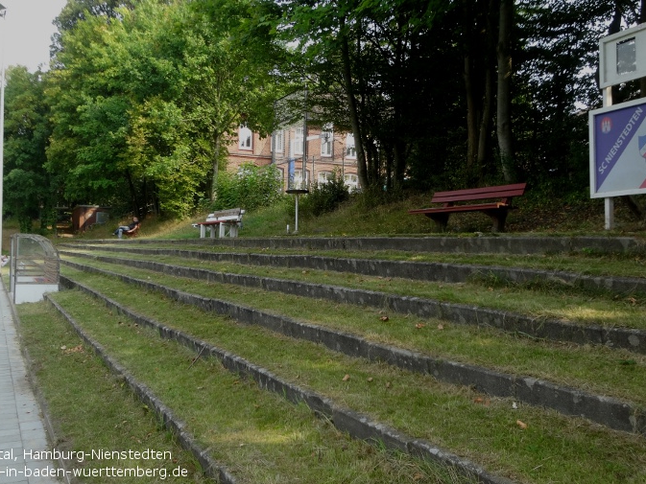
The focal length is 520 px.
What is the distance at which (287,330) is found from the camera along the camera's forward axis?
214 inches

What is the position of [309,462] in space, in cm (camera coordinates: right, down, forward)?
(-8, 131, 308)

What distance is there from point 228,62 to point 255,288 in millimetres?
21064

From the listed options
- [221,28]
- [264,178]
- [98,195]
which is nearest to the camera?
[221,28]

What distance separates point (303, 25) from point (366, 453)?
9460mm

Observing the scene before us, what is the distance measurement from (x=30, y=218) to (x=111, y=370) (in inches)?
1567

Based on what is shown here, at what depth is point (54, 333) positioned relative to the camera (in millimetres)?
8343

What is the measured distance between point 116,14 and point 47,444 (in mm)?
40721

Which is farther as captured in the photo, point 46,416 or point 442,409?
point 46,416

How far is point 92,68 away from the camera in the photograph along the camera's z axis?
30.6 meters

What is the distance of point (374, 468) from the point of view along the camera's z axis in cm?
291

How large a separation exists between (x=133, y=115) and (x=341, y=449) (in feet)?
88.9

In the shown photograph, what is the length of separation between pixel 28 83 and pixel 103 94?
11.6 metres

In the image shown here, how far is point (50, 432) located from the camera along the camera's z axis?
4.47 m

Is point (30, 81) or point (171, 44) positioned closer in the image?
point (171, 44)

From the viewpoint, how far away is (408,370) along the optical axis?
3.96m

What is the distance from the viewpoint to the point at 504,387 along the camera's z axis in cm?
330

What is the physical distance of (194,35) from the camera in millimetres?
25370

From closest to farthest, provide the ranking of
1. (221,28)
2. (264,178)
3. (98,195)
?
(221,28)
(264,178)
(98,195)

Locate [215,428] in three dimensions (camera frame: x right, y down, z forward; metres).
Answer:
(-0.77, 1.34, 3.68)

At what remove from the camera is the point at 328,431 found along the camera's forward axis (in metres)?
3.42

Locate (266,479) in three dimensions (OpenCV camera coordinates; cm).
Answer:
(-32, 134, 289)
